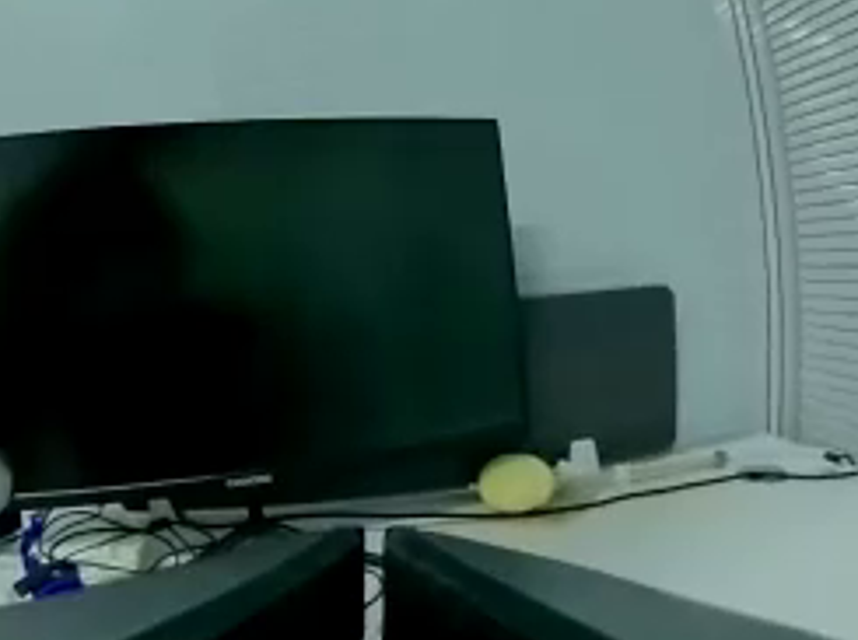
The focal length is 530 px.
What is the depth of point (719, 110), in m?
0.747
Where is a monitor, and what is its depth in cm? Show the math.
Pixel: (250, 309)
Endpoints: (212, 123), (231, 504)
Apparent span = sqrt((231 - 212)^2 + (504 - 123)^2) = 381 px
Actual span: about 38.0 cm
Distance = focal length * actual span / apparent span = 530 * 38.0 / 381 = 52.9 cm
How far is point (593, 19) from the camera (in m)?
0.733
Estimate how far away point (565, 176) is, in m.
0.729
